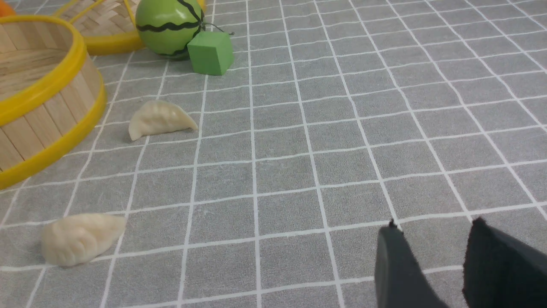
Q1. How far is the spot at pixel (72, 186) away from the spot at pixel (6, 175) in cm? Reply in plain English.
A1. My estimate is 5.6 cm.

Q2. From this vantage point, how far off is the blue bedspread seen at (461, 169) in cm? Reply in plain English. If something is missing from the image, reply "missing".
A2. missing

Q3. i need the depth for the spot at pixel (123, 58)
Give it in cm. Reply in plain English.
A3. Roughly 47.1 cm.

